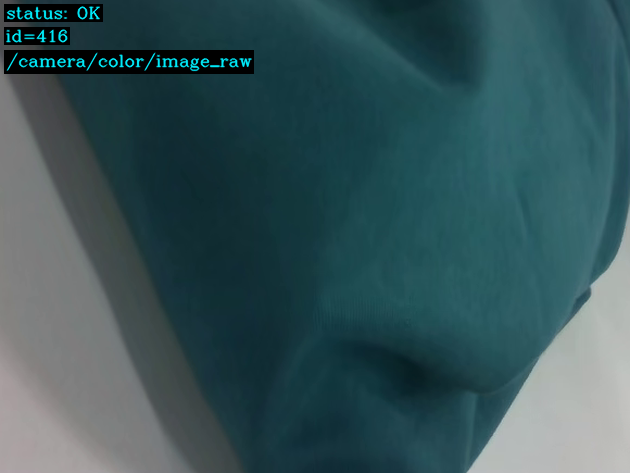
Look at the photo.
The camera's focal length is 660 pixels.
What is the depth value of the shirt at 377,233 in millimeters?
162 millimetres
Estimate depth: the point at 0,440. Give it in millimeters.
138 millimetres
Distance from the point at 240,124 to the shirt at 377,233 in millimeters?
43 millimetres
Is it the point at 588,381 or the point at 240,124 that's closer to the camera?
the point at 240,124
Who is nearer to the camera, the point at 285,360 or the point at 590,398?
the point at 285,360
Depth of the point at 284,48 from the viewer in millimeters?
164 millimetres
